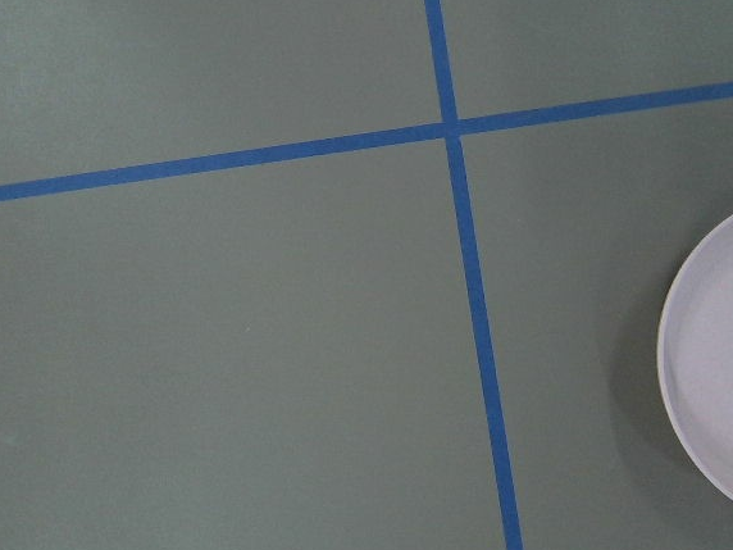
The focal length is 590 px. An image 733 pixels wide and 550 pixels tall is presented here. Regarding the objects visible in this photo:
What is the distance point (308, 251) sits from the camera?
0.379 m

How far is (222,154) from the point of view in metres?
0.385

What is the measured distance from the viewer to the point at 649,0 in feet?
1.263

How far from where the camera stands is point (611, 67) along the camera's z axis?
0.383 m

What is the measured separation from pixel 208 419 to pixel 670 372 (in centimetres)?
28.6

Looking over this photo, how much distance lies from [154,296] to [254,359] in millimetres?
76

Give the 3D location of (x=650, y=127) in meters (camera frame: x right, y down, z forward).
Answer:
(0.180, -0.094, 0.380)

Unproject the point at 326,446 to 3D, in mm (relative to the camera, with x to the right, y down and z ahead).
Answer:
(-25, 107, 370)

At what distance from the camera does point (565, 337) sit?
372mm

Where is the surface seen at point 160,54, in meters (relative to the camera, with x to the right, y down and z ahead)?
(-0.134, -0.144, 0.390)

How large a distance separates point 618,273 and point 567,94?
0.119 m

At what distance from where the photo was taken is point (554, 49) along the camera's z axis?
0.385m

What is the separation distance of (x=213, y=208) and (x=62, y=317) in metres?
0.119

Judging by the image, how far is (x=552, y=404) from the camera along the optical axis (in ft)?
1.211

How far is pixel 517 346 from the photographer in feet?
1.221

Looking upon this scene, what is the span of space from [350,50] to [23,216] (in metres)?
0.237

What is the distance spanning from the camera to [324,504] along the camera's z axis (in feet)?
1.207

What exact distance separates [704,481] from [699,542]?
3.7 centimetres
